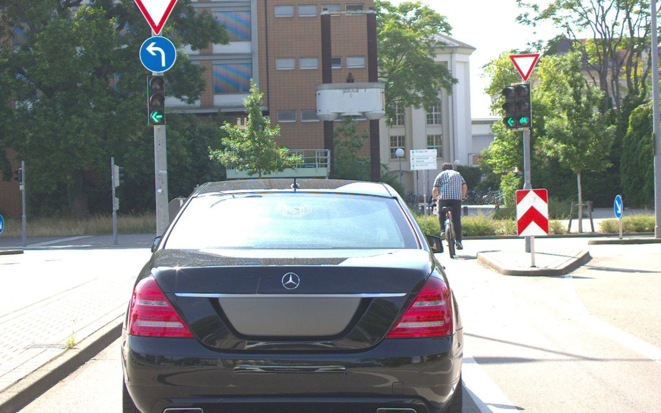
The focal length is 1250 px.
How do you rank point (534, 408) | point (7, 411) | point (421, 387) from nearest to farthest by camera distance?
point (421, 387) → point (7, 411) → point (534, 408)

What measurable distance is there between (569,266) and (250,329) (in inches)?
592

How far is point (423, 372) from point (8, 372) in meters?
4.33

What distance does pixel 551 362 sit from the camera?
1057 cm

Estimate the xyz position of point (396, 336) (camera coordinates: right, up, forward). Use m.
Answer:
(0.32, -0.62, 6.00)

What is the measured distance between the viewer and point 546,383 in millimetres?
9546

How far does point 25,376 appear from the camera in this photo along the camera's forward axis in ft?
29.7

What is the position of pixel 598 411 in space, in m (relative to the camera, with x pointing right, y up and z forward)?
(1.81, -1.37, 8.41)

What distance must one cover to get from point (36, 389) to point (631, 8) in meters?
67.6

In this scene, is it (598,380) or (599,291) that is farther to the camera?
(599,291)

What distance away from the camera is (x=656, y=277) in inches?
771

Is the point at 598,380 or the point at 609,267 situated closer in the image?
the point at 598,380

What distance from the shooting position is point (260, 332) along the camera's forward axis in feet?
19.6

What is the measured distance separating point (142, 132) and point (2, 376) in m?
50.9

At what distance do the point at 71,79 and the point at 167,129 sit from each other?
18.9ft

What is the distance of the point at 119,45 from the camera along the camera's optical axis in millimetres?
58978

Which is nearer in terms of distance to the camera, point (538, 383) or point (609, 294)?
point (538, 383)

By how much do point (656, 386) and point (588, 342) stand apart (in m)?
2.52

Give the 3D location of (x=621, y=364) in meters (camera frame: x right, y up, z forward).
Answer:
(2.42, -1.31, 10.41)

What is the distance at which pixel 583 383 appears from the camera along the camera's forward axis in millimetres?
9501

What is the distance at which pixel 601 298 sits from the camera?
53.1 ft

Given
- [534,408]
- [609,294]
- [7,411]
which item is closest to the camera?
[7,411]

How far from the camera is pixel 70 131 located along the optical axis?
5762cm
